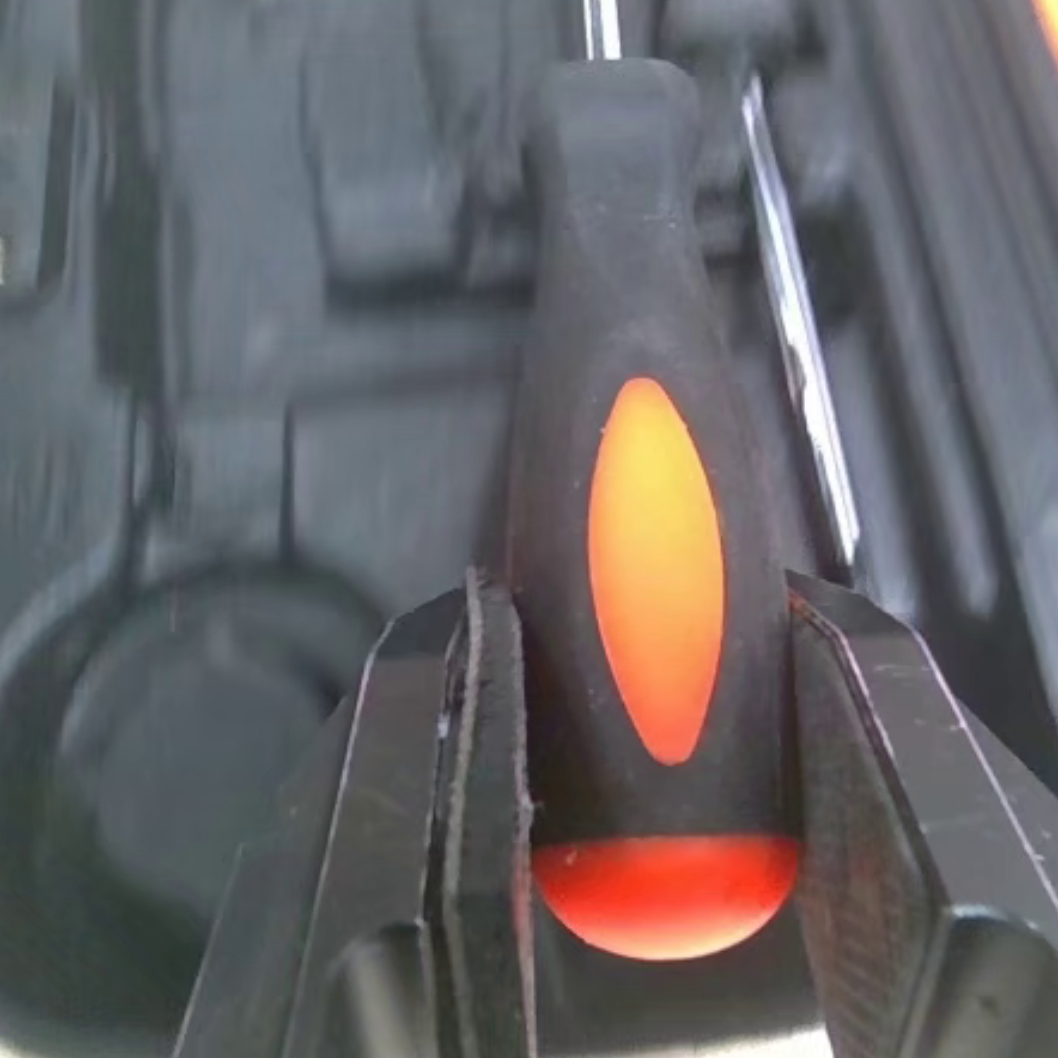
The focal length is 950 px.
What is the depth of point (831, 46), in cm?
15.0
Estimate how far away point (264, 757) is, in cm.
12.4
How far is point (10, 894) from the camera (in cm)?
11.6
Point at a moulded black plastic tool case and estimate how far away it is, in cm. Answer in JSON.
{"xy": [214, 424], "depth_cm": 14.2}
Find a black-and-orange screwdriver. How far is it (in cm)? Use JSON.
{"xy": [645, 570], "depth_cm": 7.7}
